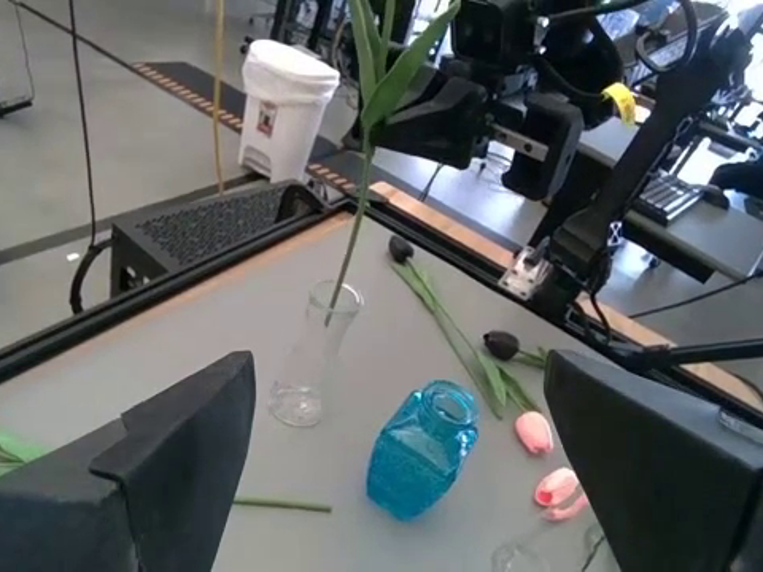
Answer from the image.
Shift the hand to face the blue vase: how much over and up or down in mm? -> Right 46 mm, then down 184 mm
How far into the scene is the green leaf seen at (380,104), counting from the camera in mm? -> About 309 mm
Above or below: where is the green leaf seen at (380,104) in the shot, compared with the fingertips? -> Above
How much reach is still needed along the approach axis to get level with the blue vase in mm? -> About 230 mm
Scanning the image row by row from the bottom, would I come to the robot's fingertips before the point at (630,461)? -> No
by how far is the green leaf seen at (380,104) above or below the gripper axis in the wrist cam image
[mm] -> Up 56 mm
